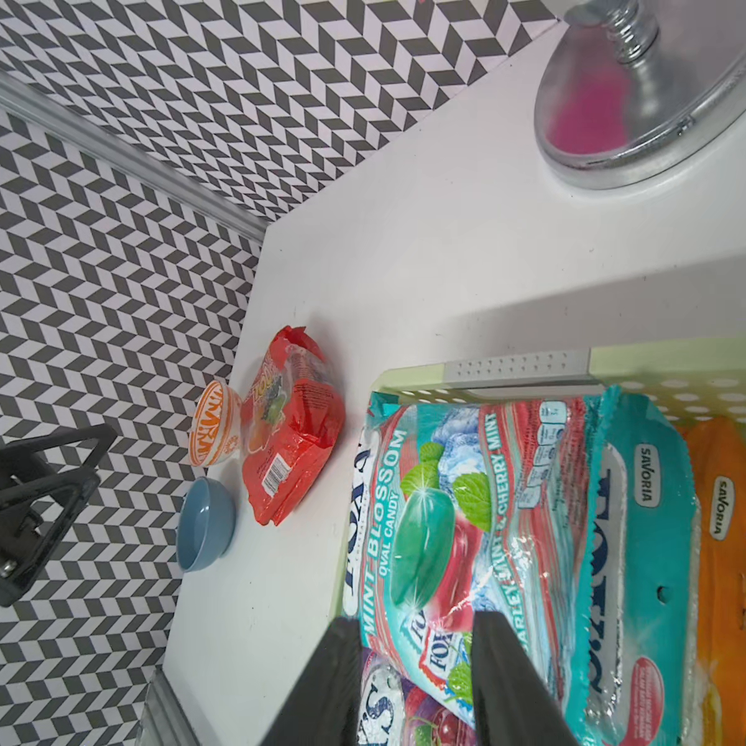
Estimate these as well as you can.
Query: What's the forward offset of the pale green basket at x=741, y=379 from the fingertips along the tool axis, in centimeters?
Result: The pale green basket at x=741, y=379: 6.5 centimeters.
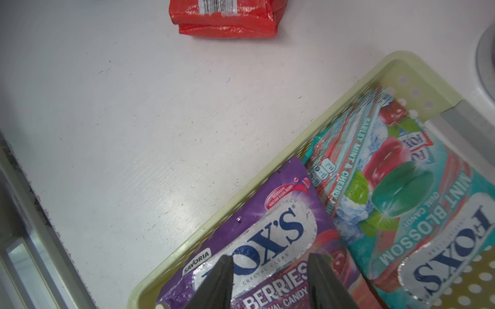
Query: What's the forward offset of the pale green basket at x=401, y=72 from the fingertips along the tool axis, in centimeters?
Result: The pale green basket at x=401, y=72: 10.1 centimeters.
